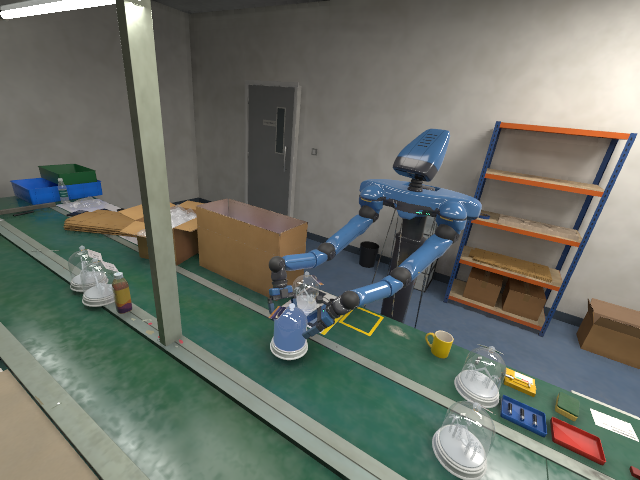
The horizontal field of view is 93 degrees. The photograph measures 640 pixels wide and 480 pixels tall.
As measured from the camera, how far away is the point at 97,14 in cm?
363.6

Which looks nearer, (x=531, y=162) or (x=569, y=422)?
(x=569, y=422)

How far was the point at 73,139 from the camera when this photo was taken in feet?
12.369

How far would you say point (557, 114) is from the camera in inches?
106.22

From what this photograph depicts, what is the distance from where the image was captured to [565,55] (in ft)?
8.423

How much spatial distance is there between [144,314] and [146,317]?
29mm

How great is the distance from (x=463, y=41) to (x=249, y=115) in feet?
9.090

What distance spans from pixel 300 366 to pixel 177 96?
4.915 metres

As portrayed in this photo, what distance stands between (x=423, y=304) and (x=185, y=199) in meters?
4.307

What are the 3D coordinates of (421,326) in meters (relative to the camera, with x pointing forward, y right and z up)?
(2.815, 0.935, -0.797)

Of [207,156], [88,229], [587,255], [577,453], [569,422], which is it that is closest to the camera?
[577,453]

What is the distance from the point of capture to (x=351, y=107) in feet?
11.960

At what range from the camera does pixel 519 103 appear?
9.232 ft

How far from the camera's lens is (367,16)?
3.277 meters

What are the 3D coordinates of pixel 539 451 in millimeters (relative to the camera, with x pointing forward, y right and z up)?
(1014, 729, -702)

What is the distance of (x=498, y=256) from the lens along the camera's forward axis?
311.8 centimetres

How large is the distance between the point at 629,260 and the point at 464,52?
2.416 metres

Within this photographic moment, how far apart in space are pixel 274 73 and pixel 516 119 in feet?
9.618

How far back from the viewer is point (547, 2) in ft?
8.318

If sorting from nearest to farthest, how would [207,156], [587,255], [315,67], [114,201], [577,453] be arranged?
[577,453] → [587,255] → [315,67] → [114,201] → [207,156]

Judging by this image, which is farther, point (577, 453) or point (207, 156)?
point (207, 156)

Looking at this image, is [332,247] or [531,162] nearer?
[332,247]

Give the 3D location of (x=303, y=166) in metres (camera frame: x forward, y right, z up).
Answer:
(4.230, -0.229, 1.018)
